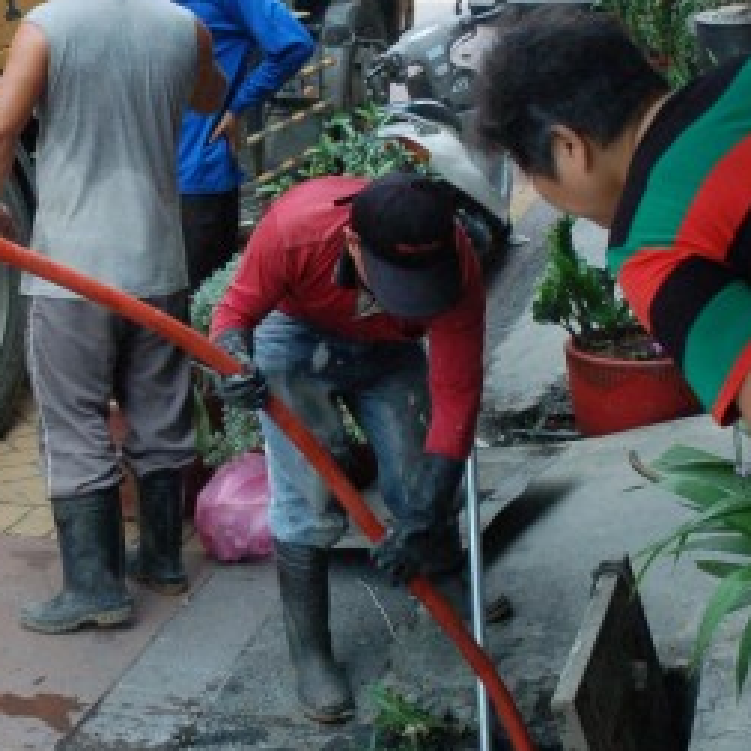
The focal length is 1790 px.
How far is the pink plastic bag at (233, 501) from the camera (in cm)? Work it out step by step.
Opposite edges: (239, 455), (239, 563)
Physical size: about 31.3 cm
Size in pixels = 563 - 455 = 108 px
Depth = focal length * physical size / size in pixels = 1790 * 31.3 / 108 = 518.8 cm
